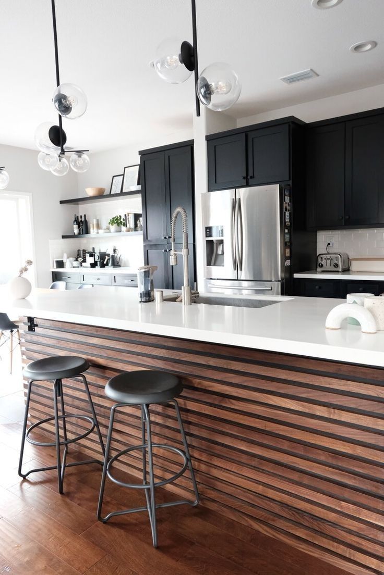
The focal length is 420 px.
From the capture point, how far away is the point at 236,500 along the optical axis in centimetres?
195

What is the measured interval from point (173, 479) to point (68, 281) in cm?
525

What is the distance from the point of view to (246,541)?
182 centimetres

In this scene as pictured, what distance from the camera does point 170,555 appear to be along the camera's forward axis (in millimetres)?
1759

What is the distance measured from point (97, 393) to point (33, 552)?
2.94 feet

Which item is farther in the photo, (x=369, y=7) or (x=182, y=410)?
(x=369, y=7)

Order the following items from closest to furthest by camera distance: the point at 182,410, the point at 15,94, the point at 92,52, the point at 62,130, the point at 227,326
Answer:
the point at 227,326 < the point at 182,410 < the point at 62,130 < the point at 92,52 < the point at 15,94

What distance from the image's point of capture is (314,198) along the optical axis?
173 inches

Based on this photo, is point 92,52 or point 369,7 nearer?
point 369,7

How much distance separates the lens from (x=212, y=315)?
2016 mm

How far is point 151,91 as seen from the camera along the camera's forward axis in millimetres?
4129

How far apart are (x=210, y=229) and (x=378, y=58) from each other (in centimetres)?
222

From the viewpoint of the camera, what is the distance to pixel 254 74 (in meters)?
3.79

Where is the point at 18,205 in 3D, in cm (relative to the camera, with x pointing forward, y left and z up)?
(649, 269, 127)

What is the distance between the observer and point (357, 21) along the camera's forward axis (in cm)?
289

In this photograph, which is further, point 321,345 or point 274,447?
point 274,447

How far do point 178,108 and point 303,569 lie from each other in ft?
14.4

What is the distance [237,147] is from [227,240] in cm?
101

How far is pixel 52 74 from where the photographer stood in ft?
12.0

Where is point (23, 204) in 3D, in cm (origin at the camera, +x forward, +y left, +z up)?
(646, 261, 128)

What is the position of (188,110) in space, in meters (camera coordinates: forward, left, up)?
(4.77, 0.04, 2.03)

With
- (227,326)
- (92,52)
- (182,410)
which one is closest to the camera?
(227,326)

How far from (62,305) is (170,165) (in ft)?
10.3
